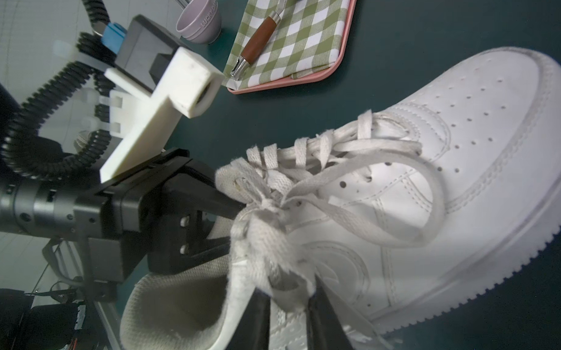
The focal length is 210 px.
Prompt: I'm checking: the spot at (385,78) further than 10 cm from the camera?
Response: yes

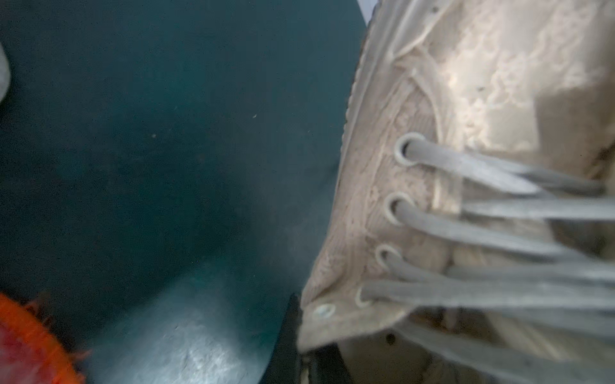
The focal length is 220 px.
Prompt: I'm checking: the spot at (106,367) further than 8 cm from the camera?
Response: yes

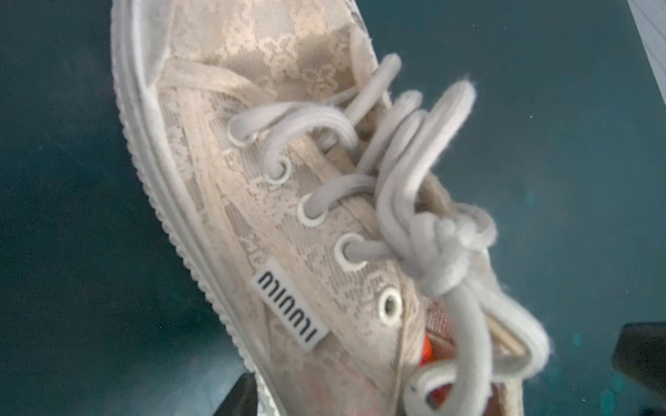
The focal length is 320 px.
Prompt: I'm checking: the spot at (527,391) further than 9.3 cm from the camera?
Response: yes

